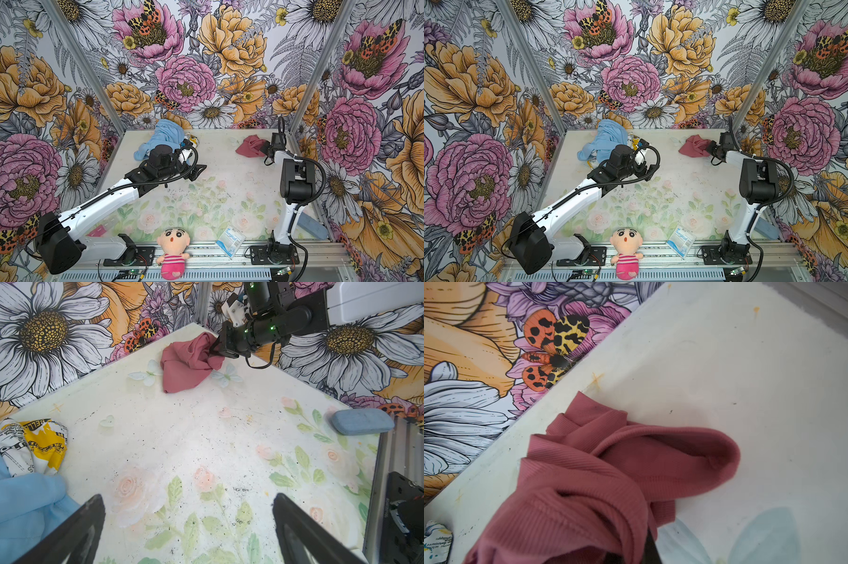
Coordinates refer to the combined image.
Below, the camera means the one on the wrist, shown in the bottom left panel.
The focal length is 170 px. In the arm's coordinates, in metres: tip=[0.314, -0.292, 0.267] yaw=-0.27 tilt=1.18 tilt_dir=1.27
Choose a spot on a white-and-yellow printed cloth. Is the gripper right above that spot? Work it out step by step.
White-and-yellow printed cloth: at (34, 445)
Spot straight below the gripper: (178, 545)
Offset right in the picture ≈ -0.263 m
Offset up in the picture ≈ 0.130 m
Picture right, in the arm's axes = (cos(yaw), sin(yaw)) = (cos(-0.27), sin(-0.27)) = (0.964, -0.267)
Picture up, in the arm's axes = (-sin(yaw), cos(yaw)) = (0.267, 0.964)
Move = offset right × picture right + offset up × picture up = -0.263 × (0.964, -0.267) + 0.130 × (0.267, 0.964) = (-0.219, 0.196) m
Target = tip + move = (0.314, -0.292) + (-0.219, 0.196) = (0.095, -0.096) m
Distance to move = √((-0.219)² + 0.196²) = 0.294 m
Lined up (within 0.02 m)? 0.294 ≥ 0.02, so no
